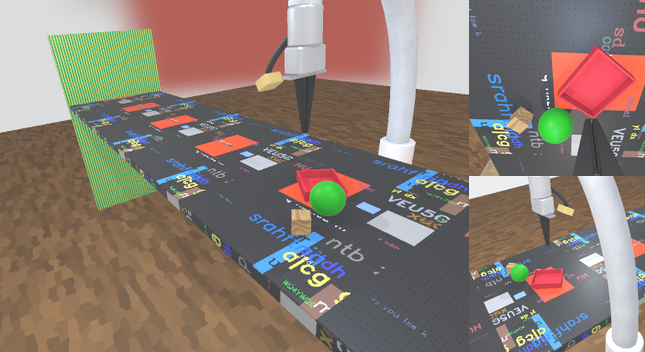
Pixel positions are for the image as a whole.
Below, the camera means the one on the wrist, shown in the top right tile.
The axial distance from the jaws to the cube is 0.099 m.
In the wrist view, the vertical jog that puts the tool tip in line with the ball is 0.082 m down.
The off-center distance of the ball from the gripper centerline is 0.049 m to the left.
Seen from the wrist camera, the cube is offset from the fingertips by 0.122 m to the left.
